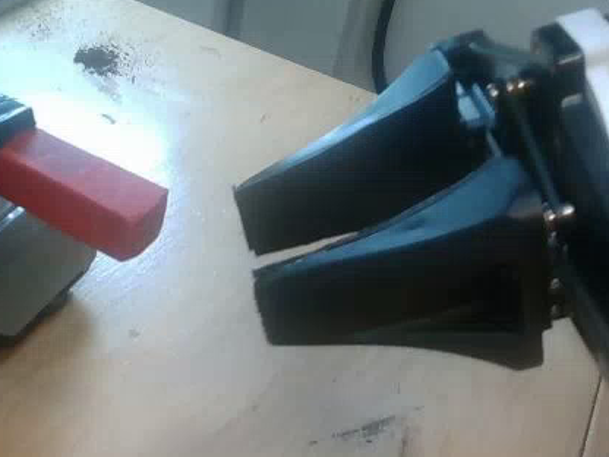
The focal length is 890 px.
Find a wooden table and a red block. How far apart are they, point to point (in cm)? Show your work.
Wooden table: at (210, 444), depth ≈ 38.7 cm
Red block: at (84, 195), depth ≈ 24.8 cm
Difference in the image plane ≈ 9.1 cm
Depth difference = 38.7 − 24.8 = 13.9 cm
Distance = √(difference in the image plane² + depth difference²) = √(9.1² + 13.9²) = 16.6 cm
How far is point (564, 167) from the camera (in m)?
0.220
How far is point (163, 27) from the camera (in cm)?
67.1
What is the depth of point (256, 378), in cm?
42.1
